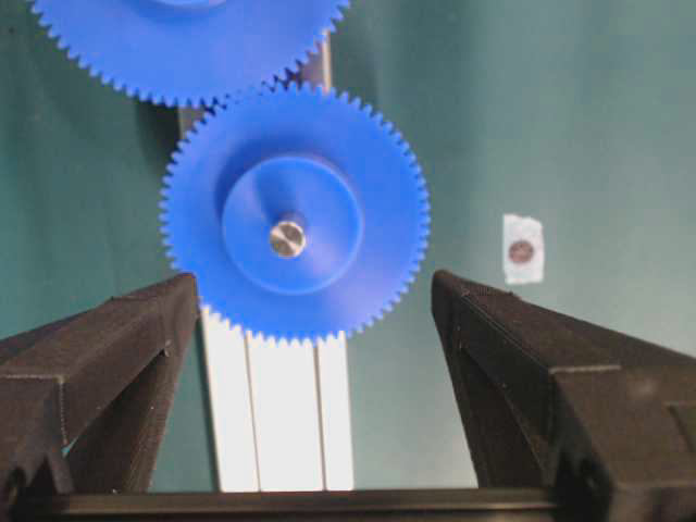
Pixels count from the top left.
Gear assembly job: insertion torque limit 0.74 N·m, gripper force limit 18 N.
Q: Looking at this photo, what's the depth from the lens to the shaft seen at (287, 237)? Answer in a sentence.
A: The camera is 23 cm from the shaft seen at (287, 237).
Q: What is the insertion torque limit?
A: The insertion torque limit is 0.74 N·m.
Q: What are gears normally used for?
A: They pass turning motion from one part to another.
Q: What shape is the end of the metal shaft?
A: Round
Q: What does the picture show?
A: Two blue toothed gears, one with a metal shaft through its centre, sit over a green surface with dark gripper fingers at the bottom edge.
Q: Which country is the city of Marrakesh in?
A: Morocco
